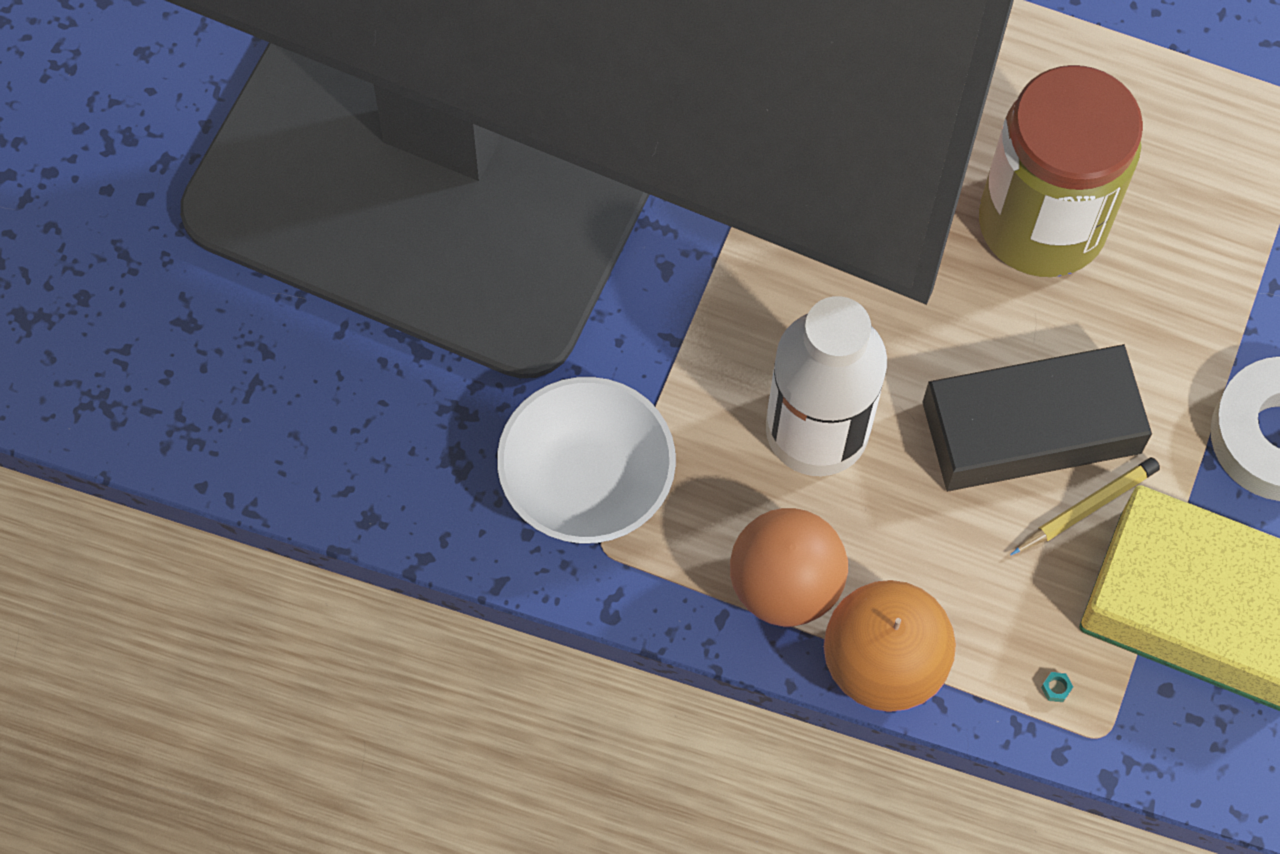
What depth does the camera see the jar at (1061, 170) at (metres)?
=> 1.21 m.
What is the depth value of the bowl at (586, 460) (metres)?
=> 1.26 m.
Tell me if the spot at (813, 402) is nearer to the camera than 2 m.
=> Yes.
